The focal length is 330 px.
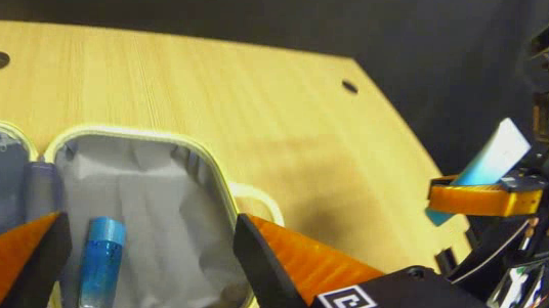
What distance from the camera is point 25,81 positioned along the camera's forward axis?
41.4 centimetres

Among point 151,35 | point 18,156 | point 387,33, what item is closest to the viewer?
point 18,156

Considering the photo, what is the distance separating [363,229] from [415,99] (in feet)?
3.308

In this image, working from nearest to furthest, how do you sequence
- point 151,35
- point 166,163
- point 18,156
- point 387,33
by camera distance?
point 18,156, point 166,163, point 151,35, point 387,33

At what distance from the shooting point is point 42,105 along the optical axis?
0.410 m

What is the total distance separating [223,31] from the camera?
0.698 meters

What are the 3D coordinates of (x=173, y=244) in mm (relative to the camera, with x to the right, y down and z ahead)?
(-115, 132, 387)

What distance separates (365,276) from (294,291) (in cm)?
2.6

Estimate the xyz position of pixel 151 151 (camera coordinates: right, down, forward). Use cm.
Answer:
(-16.5, 0.0, 42.1)

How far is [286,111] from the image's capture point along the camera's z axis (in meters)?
0.703

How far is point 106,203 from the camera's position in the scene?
374 mm

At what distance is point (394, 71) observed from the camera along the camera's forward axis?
114.0 centimetres

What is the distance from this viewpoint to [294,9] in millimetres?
713

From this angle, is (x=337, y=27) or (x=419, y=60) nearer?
(x=337, y=27)

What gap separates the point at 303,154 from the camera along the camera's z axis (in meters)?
0.641

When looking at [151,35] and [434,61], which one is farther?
[434,61]

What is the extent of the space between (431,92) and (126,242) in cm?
142.6

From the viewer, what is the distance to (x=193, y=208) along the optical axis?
42.7cm

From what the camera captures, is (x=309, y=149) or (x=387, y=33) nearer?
(x=309, y=149)

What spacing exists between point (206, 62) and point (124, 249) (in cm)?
49.2

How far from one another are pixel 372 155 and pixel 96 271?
628mm

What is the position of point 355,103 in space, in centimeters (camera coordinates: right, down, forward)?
(22.6, -14.0, 87.2)

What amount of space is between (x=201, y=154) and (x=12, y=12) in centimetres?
49.5
